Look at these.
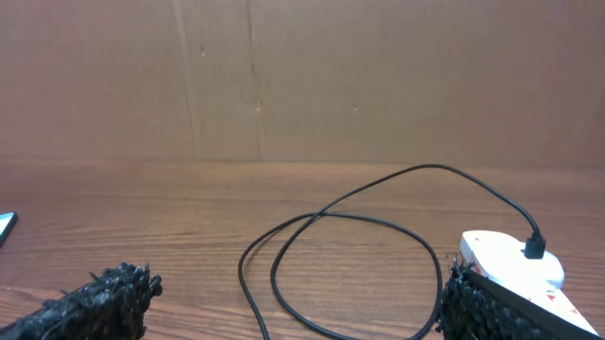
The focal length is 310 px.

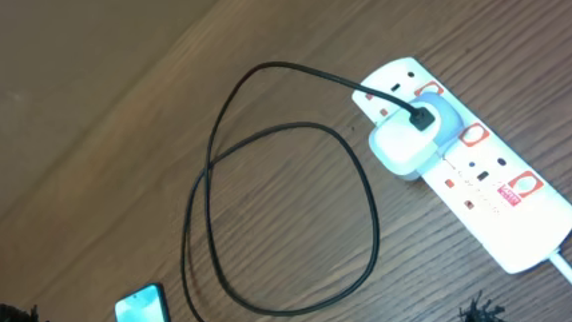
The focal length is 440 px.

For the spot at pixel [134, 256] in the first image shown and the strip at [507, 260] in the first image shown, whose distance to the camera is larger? the spot at pixel [134, 256] in the first image shown
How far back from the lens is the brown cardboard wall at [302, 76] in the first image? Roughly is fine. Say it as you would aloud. fifty-eight centimetres
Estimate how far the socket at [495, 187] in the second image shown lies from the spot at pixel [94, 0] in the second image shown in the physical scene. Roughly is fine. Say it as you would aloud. forty-six centimetres
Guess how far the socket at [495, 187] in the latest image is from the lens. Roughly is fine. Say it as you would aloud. thirty-five centimetres
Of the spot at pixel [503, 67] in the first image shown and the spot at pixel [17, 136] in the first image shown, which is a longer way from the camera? the spot at pixel [17, 136] in the first image shown
